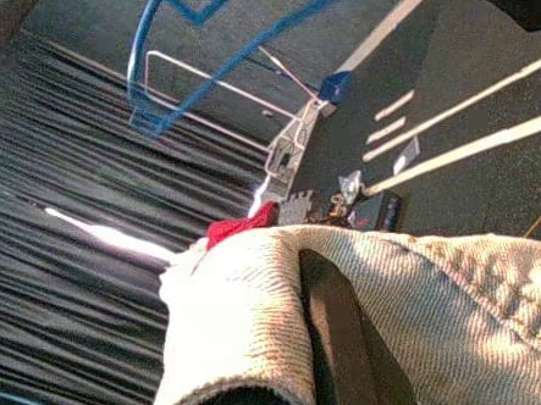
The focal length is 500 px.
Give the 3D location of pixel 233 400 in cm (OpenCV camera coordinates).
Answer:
(-0.5, 2.6, 6.5)

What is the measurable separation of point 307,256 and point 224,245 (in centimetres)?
2.2

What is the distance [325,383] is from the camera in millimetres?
65

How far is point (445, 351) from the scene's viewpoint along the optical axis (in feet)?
0.353

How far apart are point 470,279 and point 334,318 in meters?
0.050

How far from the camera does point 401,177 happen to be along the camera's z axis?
5.069 feet

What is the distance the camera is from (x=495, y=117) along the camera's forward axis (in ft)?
4.033

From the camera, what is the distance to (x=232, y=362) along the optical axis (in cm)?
7.1

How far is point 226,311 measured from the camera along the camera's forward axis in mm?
84

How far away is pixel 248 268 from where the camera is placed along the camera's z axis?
0.084 meters

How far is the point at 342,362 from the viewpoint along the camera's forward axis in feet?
0.218

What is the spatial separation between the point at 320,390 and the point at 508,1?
0.754 metres

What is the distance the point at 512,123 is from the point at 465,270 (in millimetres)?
1194

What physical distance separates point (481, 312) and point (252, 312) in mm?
55

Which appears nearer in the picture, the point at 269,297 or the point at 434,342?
the point at 269,297

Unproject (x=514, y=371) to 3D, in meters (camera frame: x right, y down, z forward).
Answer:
(0.050, 0.034, 0.102)

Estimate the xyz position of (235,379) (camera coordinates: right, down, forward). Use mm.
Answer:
(-5, 25, 68)

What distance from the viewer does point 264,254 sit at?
89 millimetres
